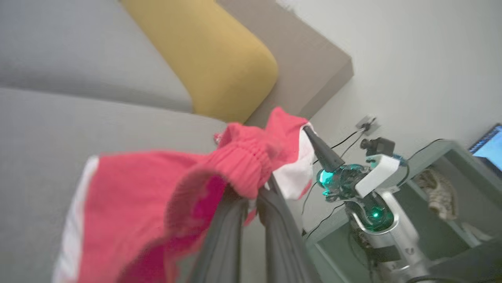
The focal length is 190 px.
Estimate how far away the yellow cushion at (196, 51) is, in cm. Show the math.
Physical size ≈ 34.8 cm
Endpoints: (172, 68), (239, 23)
Size in pixels = √((239 - 172)² + (68 - 23)²) = 81 px
Distance = focal length × physical size / size in pixels = 190 × 34.8 / 81 = 81.6 cm
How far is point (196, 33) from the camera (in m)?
0.77
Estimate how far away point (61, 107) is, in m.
0.34
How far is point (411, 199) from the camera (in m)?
0.94
